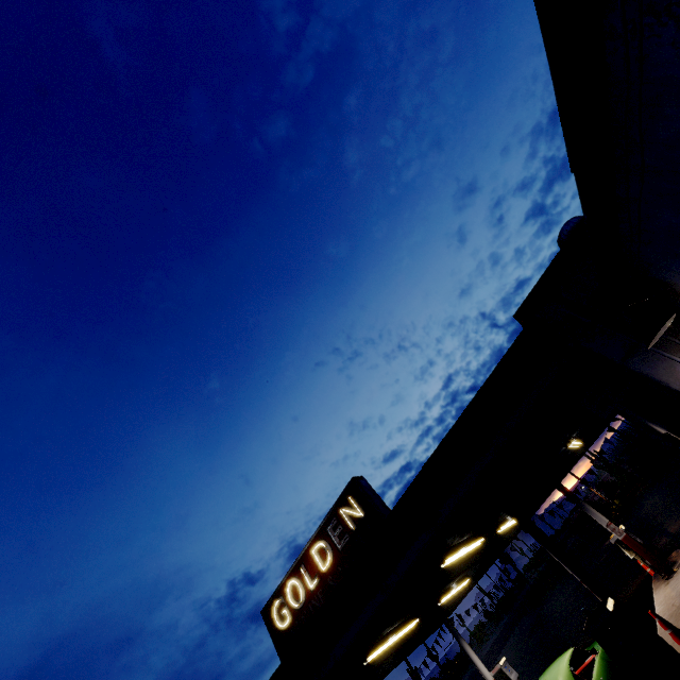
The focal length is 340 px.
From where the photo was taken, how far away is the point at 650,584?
41.3ft

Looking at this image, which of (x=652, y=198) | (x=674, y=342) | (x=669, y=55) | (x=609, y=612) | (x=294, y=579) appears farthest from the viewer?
(x=294, y=579)

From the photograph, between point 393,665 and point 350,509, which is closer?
point 350,509

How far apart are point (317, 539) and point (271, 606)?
2.73 metres

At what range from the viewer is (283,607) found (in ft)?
32.3

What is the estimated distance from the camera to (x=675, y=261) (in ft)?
11.1

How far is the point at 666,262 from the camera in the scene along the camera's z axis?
3488 millimetres

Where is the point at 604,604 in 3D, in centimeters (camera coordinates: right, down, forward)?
(487, 487, 627)

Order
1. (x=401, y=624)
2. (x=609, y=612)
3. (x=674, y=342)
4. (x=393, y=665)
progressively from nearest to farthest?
(x=674, y=342), (x=609, y=612), (x=401, y=624), (x=393, y=665)

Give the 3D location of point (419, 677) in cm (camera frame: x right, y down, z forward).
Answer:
(1133, 4828, 4866)

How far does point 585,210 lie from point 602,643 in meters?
7.38

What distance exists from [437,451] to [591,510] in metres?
10.5

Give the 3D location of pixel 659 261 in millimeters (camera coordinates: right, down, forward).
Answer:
(3333, -815, 3549)

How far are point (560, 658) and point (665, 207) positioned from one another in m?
9.80

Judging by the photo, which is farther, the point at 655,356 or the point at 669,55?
the point at 655,356

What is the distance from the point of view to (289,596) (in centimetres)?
977

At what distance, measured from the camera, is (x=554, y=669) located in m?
7.30

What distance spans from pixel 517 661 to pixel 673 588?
57.0 ft

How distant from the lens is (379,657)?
11.1m

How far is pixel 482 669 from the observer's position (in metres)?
13.0

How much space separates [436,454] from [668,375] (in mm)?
3331

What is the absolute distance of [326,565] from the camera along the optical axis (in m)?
9.19

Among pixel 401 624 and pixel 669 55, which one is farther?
pixel 401 624
